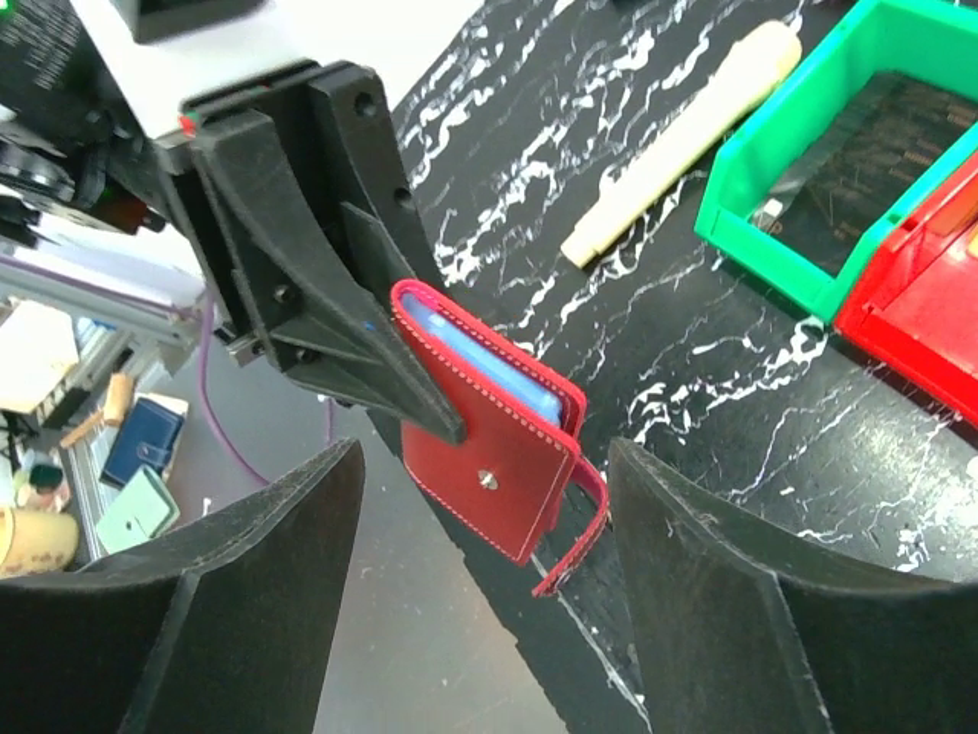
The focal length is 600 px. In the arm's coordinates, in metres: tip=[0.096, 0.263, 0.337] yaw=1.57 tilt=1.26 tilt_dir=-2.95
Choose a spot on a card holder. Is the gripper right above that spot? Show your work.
Card holder: pixel (505, 477)
Where the gripper would land: (551, 476)
Offset right in the picture ≈ -0.024 m
Offset up in the picture ≈ 0.004 m
Picture right, in the arm's axes = (cos(yaw), sin(yaw)) = (cos(1.57), sin(1.57)) = (0.001, 1.000)
Picture up, in the arm's axes = (-sin(yaw), cos(yaw)) = (-1.000, 0.001)
Move = offset right * picture right + offset up * picture up = -0.024 * (0.001, 1.000) + 0.004 * (-1.000, 0.001) = (-0.004, -0.024) m
Target = tip + move = (0.096, 0.263) + (-0.004, -0.024) = (0.092, 0.239) m
Distance to move = sqrt((-0.004)^2 + (-0.024)^2) = 0.024 m
Lined up (within 0.02 m)? 0.024 >= 0.02, so no
